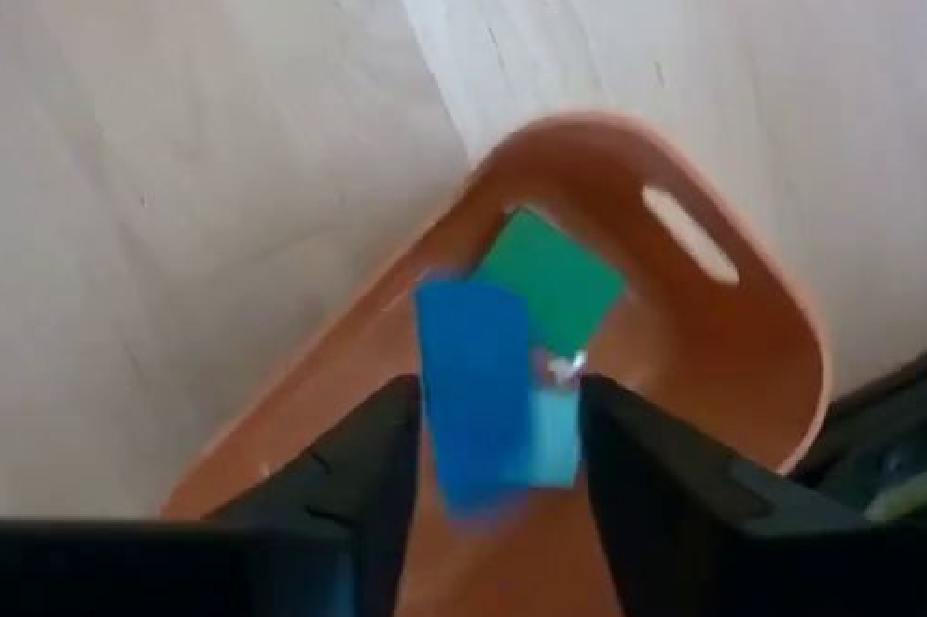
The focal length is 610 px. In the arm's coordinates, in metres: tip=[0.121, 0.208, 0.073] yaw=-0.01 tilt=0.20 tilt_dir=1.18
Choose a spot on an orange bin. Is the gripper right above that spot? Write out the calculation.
Orange bin: pixel (774, 353)
Going straight down, the gripper lands at: (456, 306)
Gap right in the image ~ 0.079 m
Gap up in the image ~ -0.005 m
Image right, in the arm's axes = (cos(yaw), sin(yaw)) = (cos(-0.01), sin(-0.01)) = (1.000, -0.010)
Image up, in the arm's axes = (-sin(yaw), cos(yaw)) = (0.010, 1.000)
Move = gap right * image right + gap up * image up = 0.079 * (1.000, -0.010) + (-0.005) * (0.010, 1.000) = (0.079, -0.006) m
Target = tip + move = (0.121, 0.208) + (0.079, -0.006) = (0.200, 0.202) m
Distance to move = sqrt(0.079**2 + (-0.006)**2) = 0.079 m
Lined up (within 0.02 m)? 0.079 >= 0.02, so no
